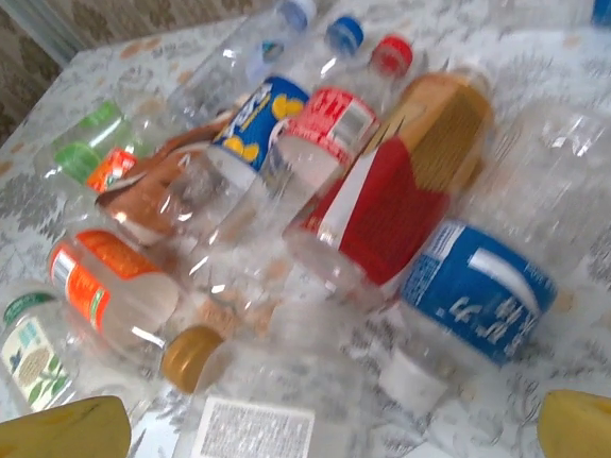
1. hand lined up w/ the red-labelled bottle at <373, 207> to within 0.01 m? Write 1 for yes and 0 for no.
0
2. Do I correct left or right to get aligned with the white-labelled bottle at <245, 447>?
Left.
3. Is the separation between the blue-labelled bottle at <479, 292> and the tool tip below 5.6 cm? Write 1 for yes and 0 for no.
0
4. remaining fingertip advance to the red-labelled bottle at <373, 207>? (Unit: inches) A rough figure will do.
5 in.
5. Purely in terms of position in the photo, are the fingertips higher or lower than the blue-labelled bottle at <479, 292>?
Lower.
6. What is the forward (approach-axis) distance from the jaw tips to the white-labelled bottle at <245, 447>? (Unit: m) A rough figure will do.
0.06 m.
